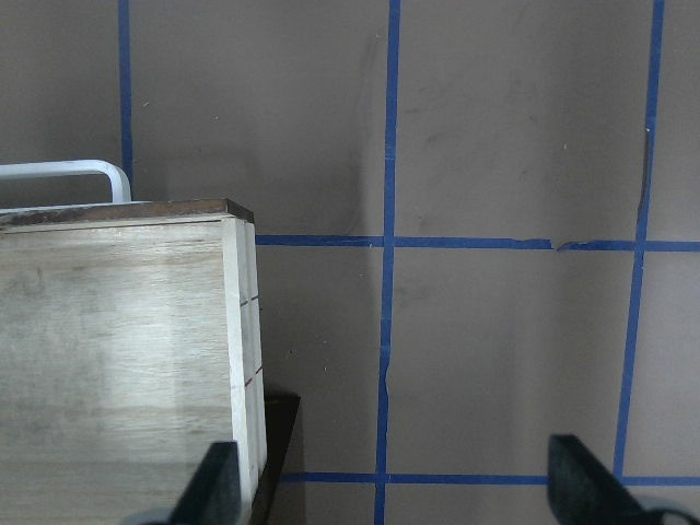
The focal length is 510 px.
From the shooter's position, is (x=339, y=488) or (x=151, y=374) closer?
(x=151, y=374)

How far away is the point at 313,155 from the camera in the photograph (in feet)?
1.528

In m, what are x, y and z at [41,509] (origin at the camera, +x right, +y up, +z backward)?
(-0.229, -0.181, -0.372)

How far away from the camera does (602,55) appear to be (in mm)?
454

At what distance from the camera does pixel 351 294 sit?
483 millimetres

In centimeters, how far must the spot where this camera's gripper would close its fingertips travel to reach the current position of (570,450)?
5.4

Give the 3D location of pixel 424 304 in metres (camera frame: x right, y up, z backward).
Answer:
(0.070, -0.038, -0.484)

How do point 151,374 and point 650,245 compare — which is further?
point 650,245

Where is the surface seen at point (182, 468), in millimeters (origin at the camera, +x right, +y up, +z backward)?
(-125, -150, -373)

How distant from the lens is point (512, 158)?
0.466 metres

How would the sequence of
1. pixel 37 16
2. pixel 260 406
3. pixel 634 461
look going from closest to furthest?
pixel 260 406, pixel 37 16, pixel 634 461

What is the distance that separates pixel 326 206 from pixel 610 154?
266mm

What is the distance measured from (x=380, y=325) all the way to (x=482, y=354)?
104 millimetres

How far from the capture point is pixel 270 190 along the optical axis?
0.470m

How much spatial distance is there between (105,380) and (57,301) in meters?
0.067

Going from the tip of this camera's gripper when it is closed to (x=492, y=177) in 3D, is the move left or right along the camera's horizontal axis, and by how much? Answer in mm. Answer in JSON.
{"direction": "right", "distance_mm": 118}

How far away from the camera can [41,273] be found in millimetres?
368

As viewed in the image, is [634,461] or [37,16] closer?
[37,16]

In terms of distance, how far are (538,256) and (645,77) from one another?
0.186 meters

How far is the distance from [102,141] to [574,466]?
470mm

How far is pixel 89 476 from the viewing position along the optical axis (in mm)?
372

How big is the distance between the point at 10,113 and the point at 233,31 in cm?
21.8

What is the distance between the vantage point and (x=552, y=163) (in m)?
0.467

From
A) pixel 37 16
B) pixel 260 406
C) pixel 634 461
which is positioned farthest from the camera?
pixel 634 461

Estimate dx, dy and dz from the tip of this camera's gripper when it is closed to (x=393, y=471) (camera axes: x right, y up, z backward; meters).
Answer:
(0.029, -0.150, -0.347)

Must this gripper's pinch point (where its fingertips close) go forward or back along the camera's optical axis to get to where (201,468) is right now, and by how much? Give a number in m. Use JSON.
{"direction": "back", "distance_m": 0.033}

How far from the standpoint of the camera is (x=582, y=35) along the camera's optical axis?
1.482ft
